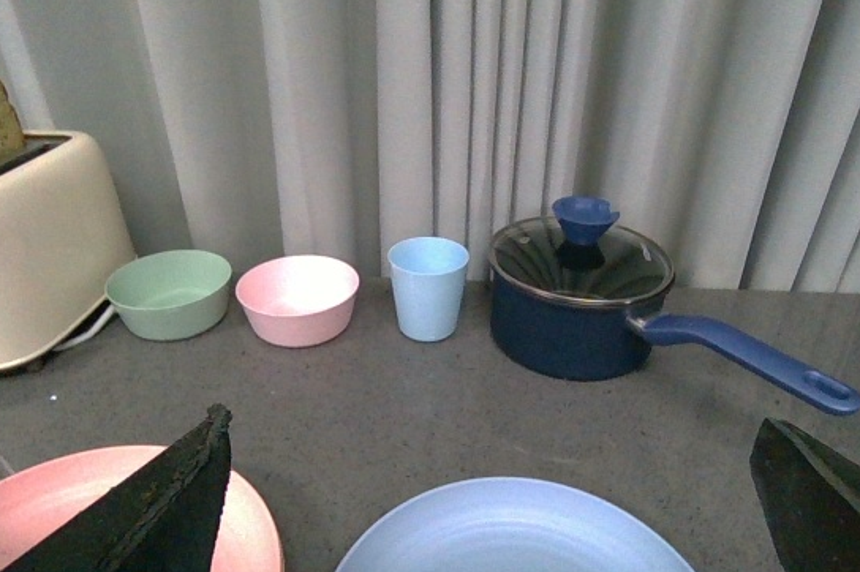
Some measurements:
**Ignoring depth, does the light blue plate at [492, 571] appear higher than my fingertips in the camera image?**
No.

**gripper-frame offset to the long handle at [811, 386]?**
Right 23.9 cm; down 18.8 cm; forward 25.1 cm.

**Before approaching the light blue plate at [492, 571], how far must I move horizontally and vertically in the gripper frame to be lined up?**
Right 2.7 cm; down 27.2 cm.

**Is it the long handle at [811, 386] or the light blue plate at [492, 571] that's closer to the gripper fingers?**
The light blue plate.

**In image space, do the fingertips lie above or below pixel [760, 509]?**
Above.

